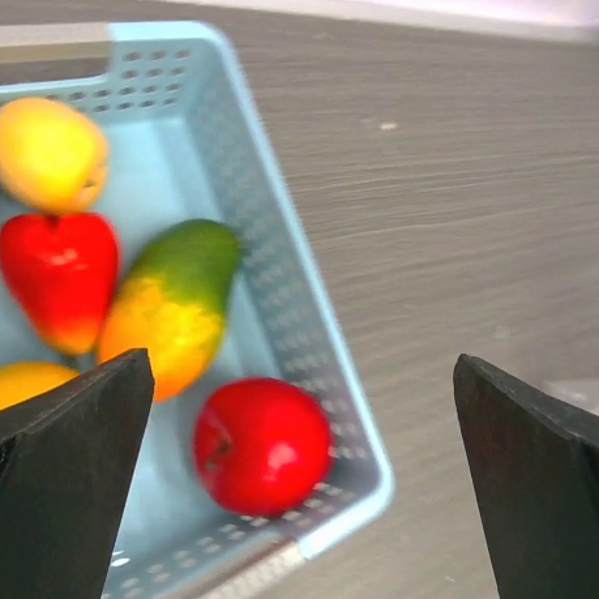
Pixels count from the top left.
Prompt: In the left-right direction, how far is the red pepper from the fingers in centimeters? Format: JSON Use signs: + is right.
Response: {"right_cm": -12.5}

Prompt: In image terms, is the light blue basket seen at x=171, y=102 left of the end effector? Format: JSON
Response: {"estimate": true}

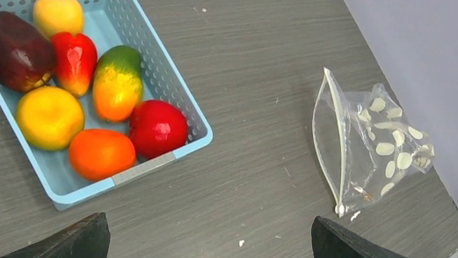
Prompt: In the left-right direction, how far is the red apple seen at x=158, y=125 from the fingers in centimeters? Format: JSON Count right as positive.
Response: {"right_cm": -6.8}

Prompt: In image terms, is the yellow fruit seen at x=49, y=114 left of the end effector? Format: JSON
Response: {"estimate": true}

